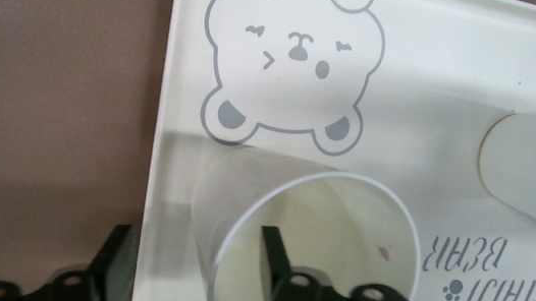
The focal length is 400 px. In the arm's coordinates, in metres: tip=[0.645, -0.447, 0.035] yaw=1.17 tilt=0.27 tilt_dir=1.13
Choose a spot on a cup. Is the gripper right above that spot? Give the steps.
Cup: pixel (347, 229)
Where the gripper would land: (196, 260)
Error right in the picture ≈ 0.069 m
Error up in the picture ≈ 0.005 m
Picture right, in the arm's axes = (cos(yaw), sin(yaw)) = (cos(1.17), sin(1.17)) = (0.390, 0.921)
Picture up, in the arm's axes = (-sin(yaw), cos(yaw)) = (-0.921, 0.390)
Move = error right × picture right + error up × picture up = 0.069 × (0.390, 0.921) + 0.005 × (-0.921, 0.390) = (0.022, 0.065) m
New position = tip + move = (0.645, -0.447) + (0.022, 0.065) = (0.667, -0.382) m
Distance to move = √(0.022² + 0.065²) = 0.069 m
Lined up (within 0.02 m)? 0.069 ≥ 0.02, so no
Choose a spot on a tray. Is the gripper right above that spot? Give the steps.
Tray: pixel (314, 53)
Where the gripper would land: (196, 260)
Error right in the picture ≈ 0.073 m
Error up in the picture ≈ 0.086 m
Picture right, in the arm's axes = (cos(yaw), sin(yaw)) = (cos(1.17), sin(1.17)) = (0.390, 0.921)
Picture up, in the arm's axes = (-sin(yaw), cos(yaw)) = (-0.921, 0.390)
Move = error right × picture right + error up × picture up = 0.073 × (0.390, 0.921) + 0.086 × (-0.921, 0.390) = (-0.051, 0.101) m
New position = tip + move = (0.645, -0.447) + (-0.051, 0.101) = (0.594, -0.346) m
Distance to move = √((-0.051)² + 0.101²) = 0.113 m
Lined up (within 0.02 m)? 0.113 ≥ 0.02, so no
